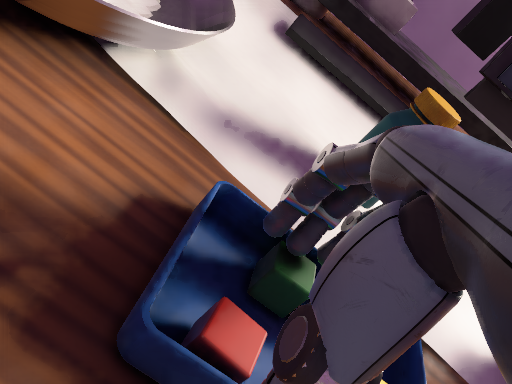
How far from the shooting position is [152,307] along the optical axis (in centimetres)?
20.9

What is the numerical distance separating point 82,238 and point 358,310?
6.09 inches

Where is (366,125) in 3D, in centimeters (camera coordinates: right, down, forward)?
(16.1, -9.7, 63.1)

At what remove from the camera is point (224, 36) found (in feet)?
1.665

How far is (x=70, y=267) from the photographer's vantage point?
200 mm

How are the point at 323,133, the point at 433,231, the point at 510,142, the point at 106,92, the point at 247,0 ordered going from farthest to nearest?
the point at 510,142
the point at 247,0
the point at 323,133
the point at 106,92
the point at 433,231

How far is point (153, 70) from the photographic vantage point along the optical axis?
34.8cm

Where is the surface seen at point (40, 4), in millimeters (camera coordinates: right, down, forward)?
(-133, -116, 268)

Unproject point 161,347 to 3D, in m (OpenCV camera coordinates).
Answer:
(-0.038, 0.062, 0.173)

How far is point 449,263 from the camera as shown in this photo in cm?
9.7

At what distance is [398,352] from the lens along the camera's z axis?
10.9 cm

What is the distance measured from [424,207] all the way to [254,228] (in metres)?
0.182

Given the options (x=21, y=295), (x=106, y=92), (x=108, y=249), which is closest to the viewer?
(x=21, y=295)

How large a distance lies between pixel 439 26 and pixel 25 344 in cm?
155.6

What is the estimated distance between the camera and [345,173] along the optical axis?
183 mm

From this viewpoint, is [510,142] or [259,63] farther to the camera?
[510,142]

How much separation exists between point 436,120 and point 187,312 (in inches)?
10.68

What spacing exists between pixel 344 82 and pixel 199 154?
0.400m

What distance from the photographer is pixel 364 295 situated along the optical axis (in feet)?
0.343

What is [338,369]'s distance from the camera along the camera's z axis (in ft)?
0.364

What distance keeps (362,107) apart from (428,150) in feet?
1.939

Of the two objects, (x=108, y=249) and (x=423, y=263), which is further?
(x=108, y=249)

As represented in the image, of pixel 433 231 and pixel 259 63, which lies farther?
pixel 259 63
